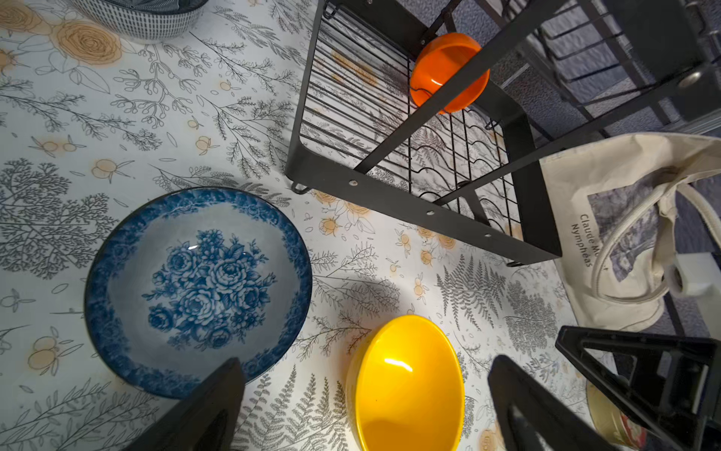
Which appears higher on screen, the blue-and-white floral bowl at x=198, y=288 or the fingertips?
the blue-and-white floral bowl at x=198, y=288
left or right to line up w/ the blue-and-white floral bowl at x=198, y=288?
left
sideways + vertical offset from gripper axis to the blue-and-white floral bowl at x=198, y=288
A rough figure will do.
12 centimeters to the left; 4 centimeters down
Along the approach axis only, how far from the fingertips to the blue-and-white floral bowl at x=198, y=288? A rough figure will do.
8 centimeters
